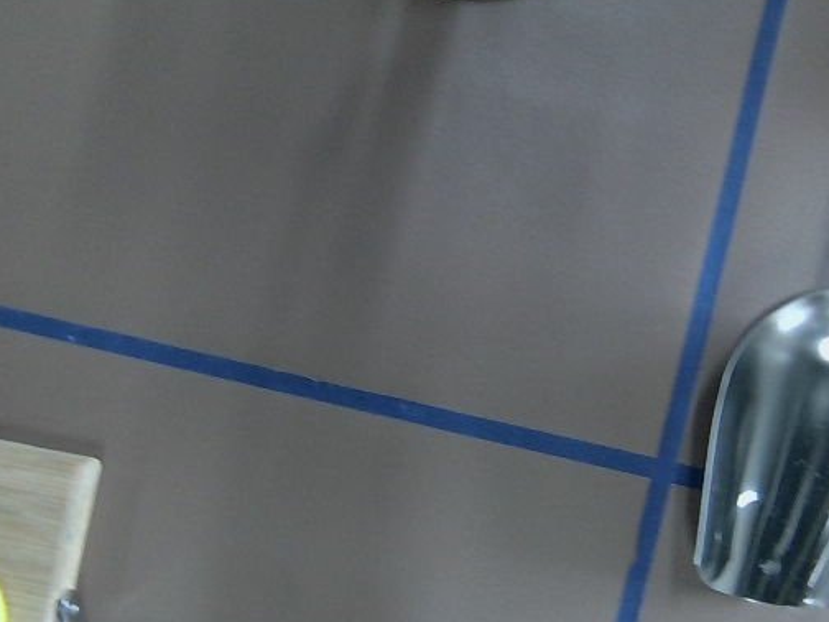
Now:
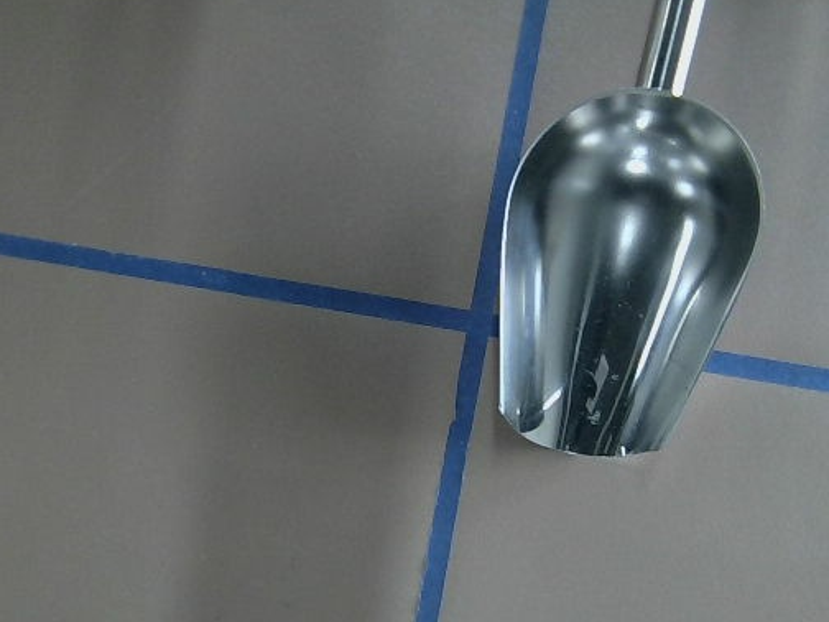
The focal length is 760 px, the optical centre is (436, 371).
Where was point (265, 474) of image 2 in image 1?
[450, 602]
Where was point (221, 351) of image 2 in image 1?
[414, 481]
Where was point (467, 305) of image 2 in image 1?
[653, 453]
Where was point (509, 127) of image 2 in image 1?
[700, 289]
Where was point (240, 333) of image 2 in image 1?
[434, 465]
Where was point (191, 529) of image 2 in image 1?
out of view
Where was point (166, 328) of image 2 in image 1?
[362, 455]
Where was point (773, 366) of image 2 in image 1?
out of view
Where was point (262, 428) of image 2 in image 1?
[449, 557]
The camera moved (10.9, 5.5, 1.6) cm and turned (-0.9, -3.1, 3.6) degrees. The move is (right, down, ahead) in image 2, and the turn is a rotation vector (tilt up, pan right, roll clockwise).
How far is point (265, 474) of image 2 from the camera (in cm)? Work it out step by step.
Match in image 1: (450, 602)
Lens distortion: small
Without the rotation = (450, 602) rotated by (0.9, 3.1, -3.6) degrees = (505, 587)
Disparity in x = 505 - 265 = 240 px
Pixels from centre = 505 - 436 = 69 px
Depth = (focal length * move right - pixels from centre * move ahead) / disparity = (760 * 10.9 - 69 * 1.6) / 240 = (8284 - 110.4) / 240 = 8173.6 / 240 = 34.1 cm
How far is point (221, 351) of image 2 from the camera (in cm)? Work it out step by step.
Match in image 1: (414, 481)
Lens distortion: small
Without the rotation = (414, 481) rotated by (0.9, 3.1, -3.6) degrees = (462, 469)
Disparity in x = 462 - 221 = 241 px
Pixels from centre = 462 - 436 = 26 px
Depth = (focal length * move right - pixels from centre * move ahead) / disparity = (760 * 10.9 - 26 * 1.6) / 241 = (8284 - 41.6) / 241 = 8242.4 / 241 = 34.2 cm
